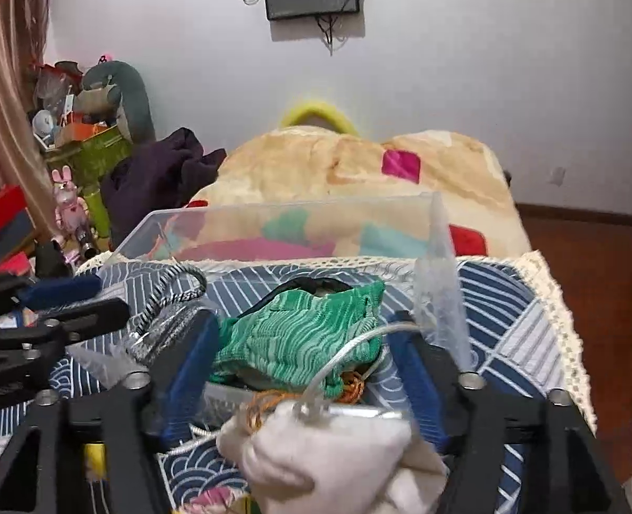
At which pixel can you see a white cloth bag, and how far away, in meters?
(337, 473), 0.078 meters

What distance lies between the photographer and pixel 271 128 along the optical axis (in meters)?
1.45

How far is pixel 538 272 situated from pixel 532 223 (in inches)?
59.44

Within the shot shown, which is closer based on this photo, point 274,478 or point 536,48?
point 274,478

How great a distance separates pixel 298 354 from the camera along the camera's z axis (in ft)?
0.45

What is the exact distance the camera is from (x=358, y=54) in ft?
3.85

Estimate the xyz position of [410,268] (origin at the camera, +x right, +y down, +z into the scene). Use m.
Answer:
(0.079, 0.010, 0.264)

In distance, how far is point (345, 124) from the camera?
4.452 ft

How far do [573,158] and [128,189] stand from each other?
1875 millimetres

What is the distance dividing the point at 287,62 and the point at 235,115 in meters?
0.37

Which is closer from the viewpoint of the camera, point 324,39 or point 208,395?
point 208,395

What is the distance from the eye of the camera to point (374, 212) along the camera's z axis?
0.23 metres

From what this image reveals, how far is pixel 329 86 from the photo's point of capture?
128.6cm

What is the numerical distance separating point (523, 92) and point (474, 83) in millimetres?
252

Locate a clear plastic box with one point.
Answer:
(290, 210)

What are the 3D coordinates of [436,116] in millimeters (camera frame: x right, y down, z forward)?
(544, -617, 1279)

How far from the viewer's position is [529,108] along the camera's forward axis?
1.14 meters

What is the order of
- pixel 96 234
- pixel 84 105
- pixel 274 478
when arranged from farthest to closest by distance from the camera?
pixel 84 105 → pixel 96 234 → pixel 274 478

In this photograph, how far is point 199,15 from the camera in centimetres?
112.6
